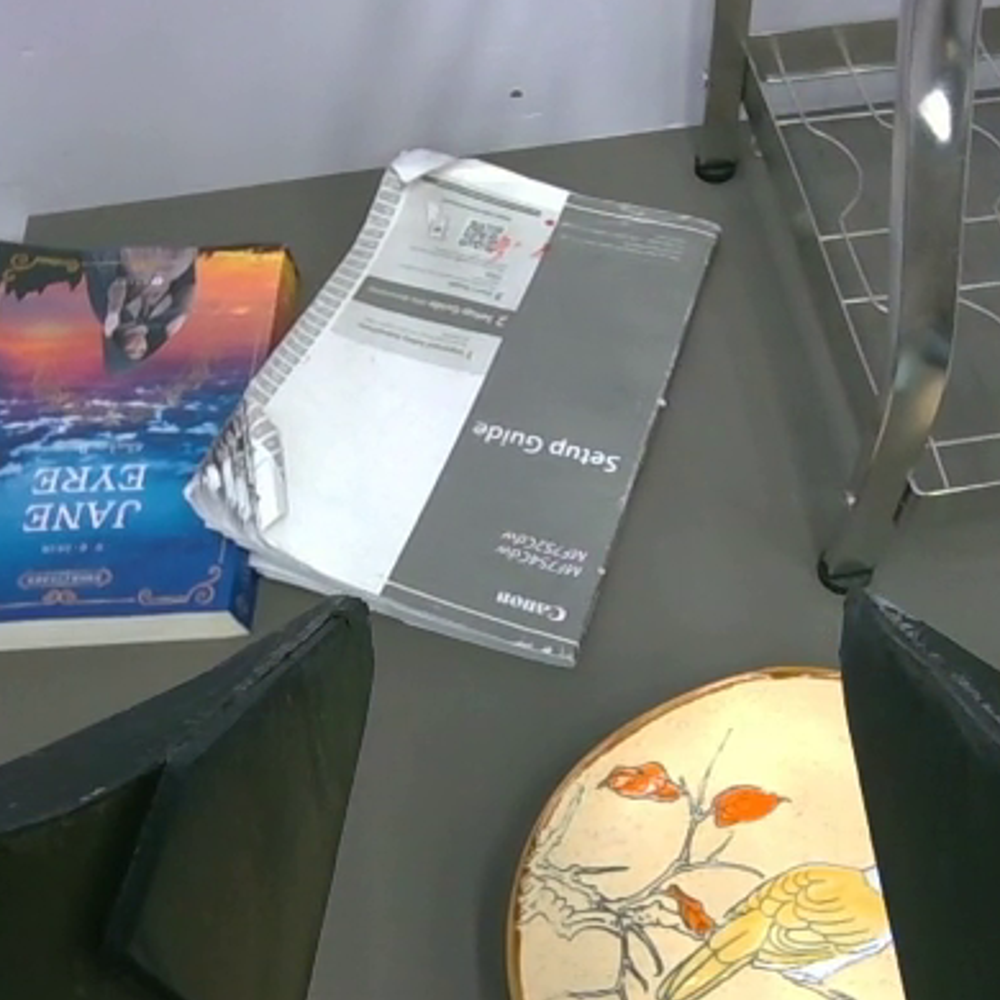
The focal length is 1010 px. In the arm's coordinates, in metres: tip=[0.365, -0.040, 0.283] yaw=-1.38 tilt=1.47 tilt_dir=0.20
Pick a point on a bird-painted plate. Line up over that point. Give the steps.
Bird-painted plate: pixel (698, 929)
Where the gripper would land: (633, 940)
Offset right in the image ~ 0.023 m
Offset up in the image ~ 0.004 m
Image right, in the arm's axes = (cos(yaw), sin(yaw)) = (cos(-1.38), sin(-1.38)) = (0.190, -0.982)
Image up, in the arm's axes = (-sin(yaw), cos(yaw)) = (0.982, 0.190)
Move = offset right * image right + offset up * image up = 0.023 * (0.190, -0.982) + 0.004 * (0.982, 0.190) = (0.008, -0.022) m
New position = tip + move = (0.365, -0.040) + (0.008, -0.022) = (0.373, -0.062) m
Distance to move = sqrt(0.008**2 + (-0.022)**2) = 0.023 m
Already lined up (within 0.02 m)? 0.023 >= 0.02, so no
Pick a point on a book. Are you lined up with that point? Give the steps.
Book: pixel (55, 532)
Where the gripper would land: (633, 940)
Offset right in the image ~ -0.250 m
Offset up in the image ~ 0.159 m
Image right, in the arm's axes = (cos(yaw), sin(yaw)) = (cos(-1.38), sin(-1.38)) = (0.190, -0.982)
Image up, in the arm's axes = (-sin(yaw), cos(yaw)) = (0.982, 0.190)
Move = offset right * image right + offset up * image up = -0.250 * (0.190, -0.982) + 0.159 * (0.982, 0.190) = (0.109, 0.276) m
New position = tip + move = (0.365, -0.040) + (0.109, 0.276) = (0.474, 0.236) m
Distance to move = sqrt(0.109**2 + 0.276**2) = 0.297 m
Lined up (within 0.02 m)? 0.297 >= 0.02, so no
